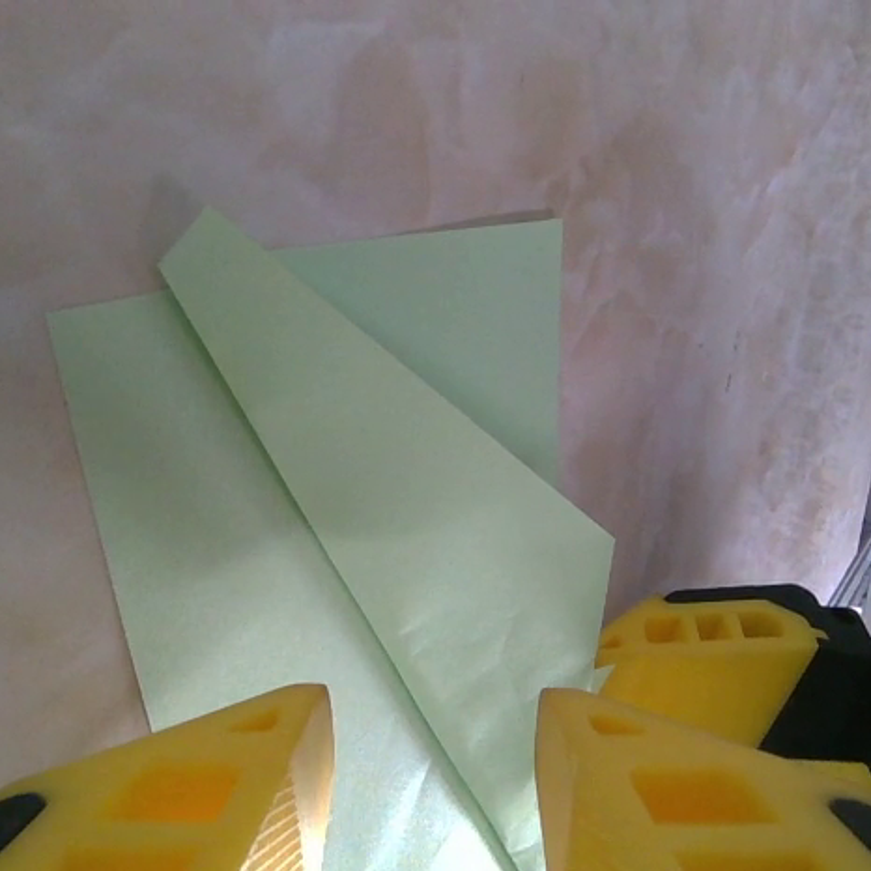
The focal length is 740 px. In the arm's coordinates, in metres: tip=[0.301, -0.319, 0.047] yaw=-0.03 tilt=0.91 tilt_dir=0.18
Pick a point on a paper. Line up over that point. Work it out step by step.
Paper: at (471, 569)
Going straight down, the gripper lands at: (276, 642)
Error right in the image ≈ 0.047 m
Error up in the image ≈ -0.005 m (measured parallel to the ground, though from here the point appears above the landing spot)
Image right, in the arm's axes = (cos(yaw), sin(yaw)) = (cos(-0.03), sin(-0.03)) = (1.000, -0.030)
Image up, in the arm's axes = (-sin(yaw), cos(yaw)) = (0.030, 1.000)
Move = error right × image right + error up × image up = 0.047 × (1.000, -0.030) + (-0.005) × (0.030, 1.000) = (0.047, -0.006) m
Target = tip + move = (0.301, -0.319) + (0.047, -0.006) = (0.348, -0.325) m
Length of the move = √(0.047² + (-0.006)²) = 0.047 m
Lined up to begin with (within 0.02 m)? 0.047 ≥ 0.02, so no
